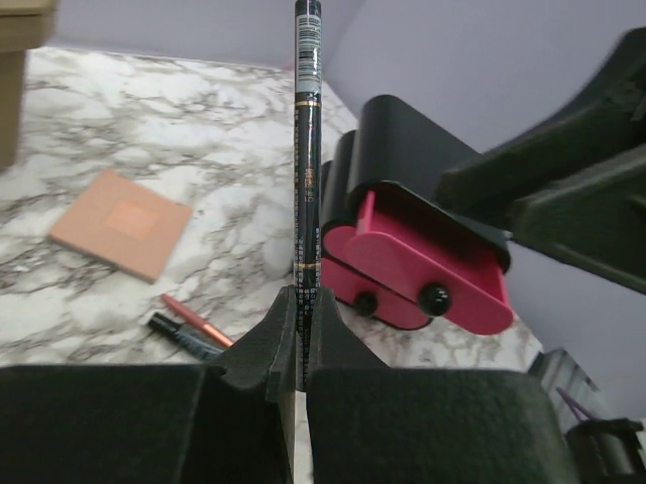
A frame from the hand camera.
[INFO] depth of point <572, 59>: 0.599 m
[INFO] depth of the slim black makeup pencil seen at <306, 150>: 0.139 m
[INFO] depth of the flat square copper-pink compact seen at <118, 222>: 0.389 m
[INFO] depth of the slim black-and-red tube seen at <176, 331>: 0.353 m
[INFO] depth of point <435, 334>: 0.565 m
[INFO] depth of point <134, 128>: 0.490 m
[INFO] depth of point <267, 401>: 0.065 m
